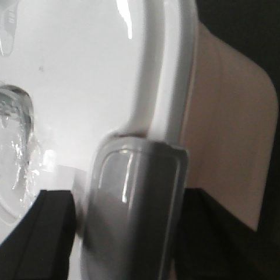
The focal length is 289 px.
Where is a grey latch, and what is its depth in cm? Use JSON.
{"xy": [135, 204], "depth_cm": 8.6}
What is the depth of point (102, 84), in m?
0.110
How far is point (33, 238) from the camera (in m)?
0.083
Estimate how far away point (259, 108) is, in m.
0.158
